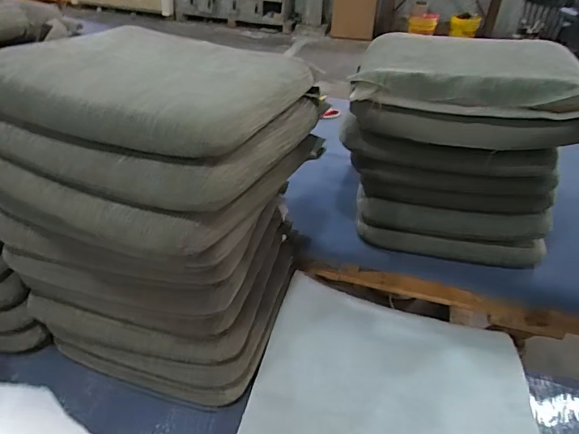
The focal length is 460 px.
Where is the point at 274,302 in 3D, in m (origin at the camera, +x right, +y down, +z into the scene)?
(-0.036, 0.195, 1.040)

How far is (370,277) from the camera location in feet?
3.838

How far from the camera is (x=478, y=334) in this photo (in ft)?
3.631

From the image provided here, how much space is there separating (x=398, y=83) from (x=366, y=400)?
2.006 feet

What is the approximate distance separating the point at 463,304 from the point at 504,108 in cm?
52.8

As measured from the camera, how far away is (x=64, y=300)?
851 millimetres

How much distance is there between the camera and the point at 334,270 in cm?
117.4

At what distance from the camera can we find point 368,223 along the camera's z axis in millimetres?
1125

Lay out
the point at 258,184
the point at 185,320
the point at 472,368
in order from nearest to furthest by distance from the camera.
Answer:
the point at 258,184 → the point at 185,320 → the point at 472,368

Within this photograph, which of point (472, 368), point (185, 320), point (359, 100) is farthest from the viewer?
point (472, 368)

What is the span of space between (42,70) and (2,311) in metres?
0.547

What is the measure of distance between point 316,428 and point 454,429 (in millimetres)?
265

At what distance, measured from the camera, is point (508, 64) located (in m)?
0.915

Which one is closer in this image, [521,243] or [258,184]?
[258,184]

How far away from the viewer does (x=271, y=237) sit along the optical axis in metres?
1.021

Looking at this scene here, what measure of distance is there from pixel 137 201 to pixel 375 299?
1.666 m

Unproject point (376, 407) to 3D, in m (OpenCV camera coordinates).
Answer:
(0.168, 0.372, 0.898)

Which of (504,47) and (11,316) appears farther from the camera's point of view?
(504,47)

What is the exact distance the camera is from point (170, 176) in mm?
559

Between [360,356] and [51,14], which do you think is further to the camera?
[360,356]

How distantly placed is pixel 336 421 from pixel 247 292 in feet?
0.979

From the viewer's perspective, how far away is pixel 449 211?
1063mm

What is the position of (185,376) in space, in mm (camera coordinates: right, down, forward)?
(-198, 301, 856)
